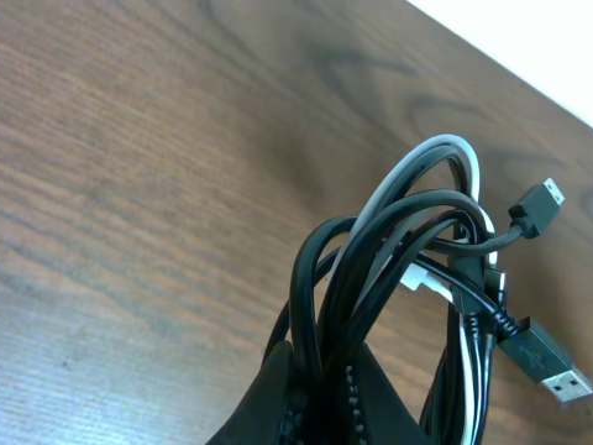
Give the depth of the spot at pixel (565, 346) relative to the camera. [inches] 15.5
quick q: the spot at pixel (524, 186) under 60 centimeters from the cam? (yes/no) yes
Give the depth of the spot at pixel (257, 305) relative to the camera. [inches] 11.8
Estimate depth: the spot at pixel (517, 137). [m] 0.401
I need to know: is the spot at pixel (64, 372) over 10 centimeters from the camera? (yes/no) yes
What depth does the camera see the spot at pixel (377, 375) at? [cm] 7.5
